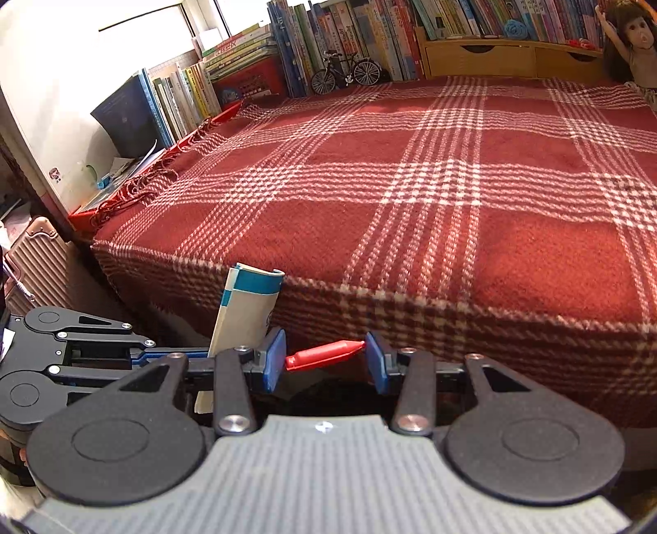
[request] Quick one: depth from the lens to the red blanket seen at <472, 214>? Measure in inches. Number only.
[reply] 8.1
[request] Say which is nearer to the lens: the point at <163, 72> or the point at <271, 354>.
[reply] point at <271, 354>
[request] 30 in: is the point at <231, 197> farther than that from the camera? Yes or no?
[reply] No.
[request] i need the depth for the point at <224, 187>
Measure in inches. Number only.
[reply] 14.9
